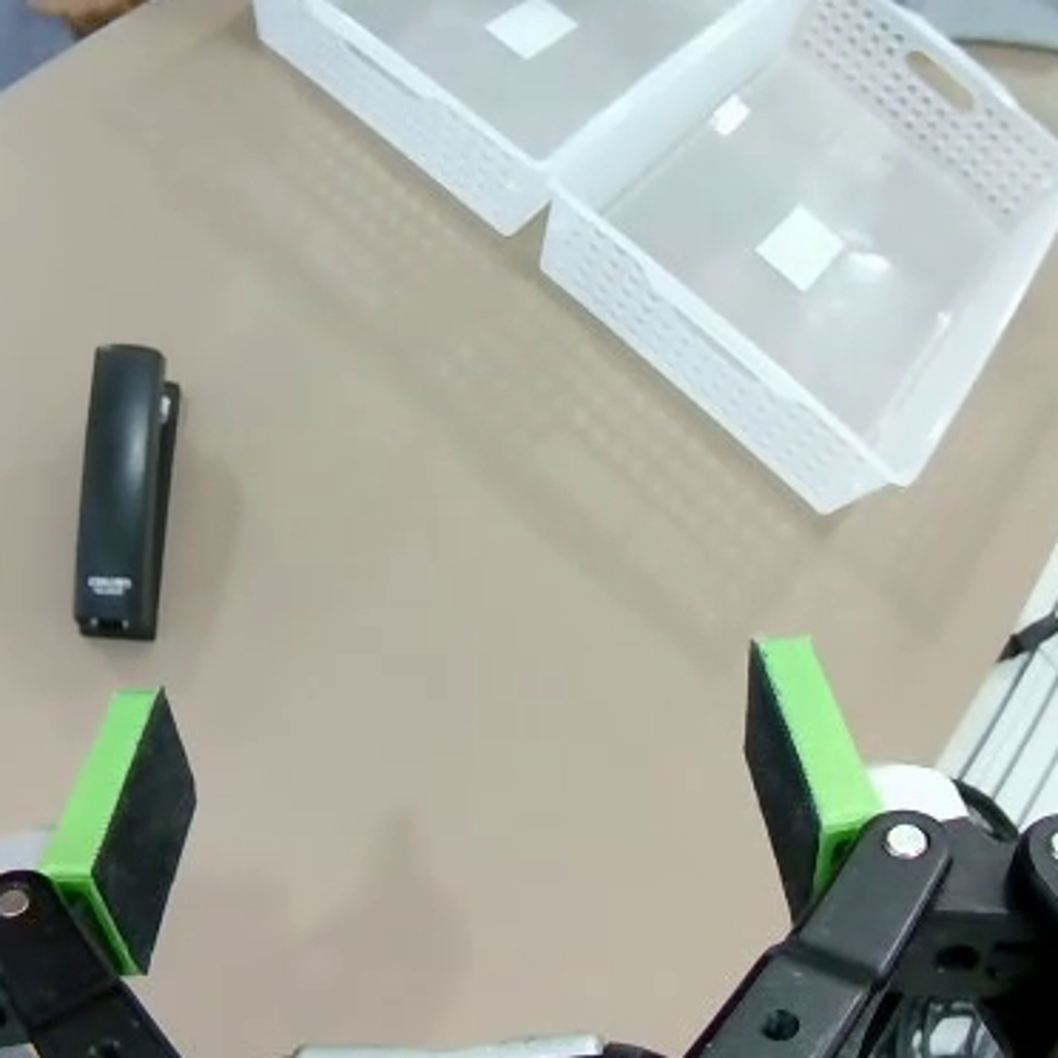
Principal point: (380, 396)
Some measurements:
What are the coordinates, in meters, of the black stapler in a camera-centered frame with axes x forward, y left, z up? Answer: (0.403, 0.100, -0.016)
